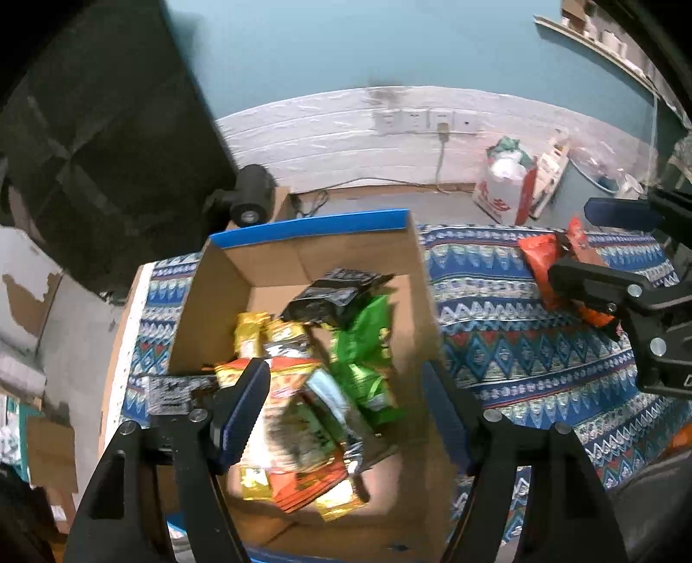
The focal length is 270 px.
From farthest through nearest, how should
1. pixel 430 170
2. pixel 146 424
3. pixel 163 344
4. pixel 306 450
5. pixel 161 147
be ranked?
pixel 430 170 > pixel 161 147 > pixel 163 344 > pixel 146 424 > pixel 306 450

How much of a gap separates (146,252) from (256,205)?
35.8 centimetres

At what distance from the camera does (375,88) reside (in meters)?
0.60

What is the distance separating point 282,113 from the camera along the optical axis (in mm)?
673

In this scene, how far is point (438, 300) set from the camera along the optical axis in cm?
29.7

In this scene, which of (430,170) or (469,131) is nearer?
(469,131)

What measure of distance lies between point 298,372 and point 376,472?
151 millimetres

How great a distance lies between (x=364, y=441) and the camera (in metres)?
0.19

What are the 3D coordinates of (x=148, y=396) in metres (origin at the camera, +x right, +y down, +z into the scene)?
(-0.145, 0.077, 0.146)

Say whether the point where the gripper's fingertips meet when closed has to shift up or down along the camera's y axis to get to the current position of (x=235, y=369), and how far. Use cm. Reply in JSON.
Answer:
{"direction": "down", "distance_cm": 2.2}

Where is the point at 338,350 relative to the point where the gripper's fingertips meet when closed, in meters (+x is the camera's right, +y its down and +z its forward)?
(-0.005, 0.019, 0.109)

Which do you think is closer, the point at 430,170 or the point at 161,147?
the point at 161,147

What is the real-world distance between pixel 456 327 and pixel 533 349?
110 millimetres

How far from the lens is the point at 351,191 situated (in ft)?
3.11

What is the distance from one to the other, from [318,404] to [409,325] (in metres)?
0.14

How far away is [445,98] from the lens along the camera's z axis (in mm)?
600

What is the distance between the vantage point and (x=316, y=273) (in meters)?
0.33

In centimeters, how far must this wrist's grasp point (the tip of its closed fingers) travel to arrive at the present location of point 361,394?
10.1

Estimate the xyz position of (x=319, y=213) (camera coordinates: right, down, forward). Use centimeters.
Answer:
(-9.0, -28.5, 94.0)

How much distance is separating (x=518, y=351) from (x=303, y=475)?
0.853ft

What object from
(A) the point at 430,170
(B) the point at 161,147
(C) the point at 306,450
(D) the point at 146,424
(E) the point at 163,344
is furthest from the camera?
(A) the point at 430,170

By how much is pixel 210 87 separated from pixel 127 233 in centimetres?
52.0

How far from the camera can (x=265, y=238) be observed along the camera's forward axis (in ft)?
0.91

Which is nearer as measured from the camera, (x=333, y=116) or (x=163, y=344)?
(x=163, y=344)

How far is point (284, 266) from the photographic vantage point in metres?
0.32

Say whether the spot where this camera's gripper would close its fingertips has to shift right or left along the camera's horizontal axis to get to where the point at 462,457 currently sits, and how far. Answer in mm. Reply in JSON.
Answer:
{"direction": "right", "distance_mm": 35}

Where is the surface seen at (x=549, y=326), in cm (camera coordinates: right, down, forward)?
(26.7, 4.5, 26.7)
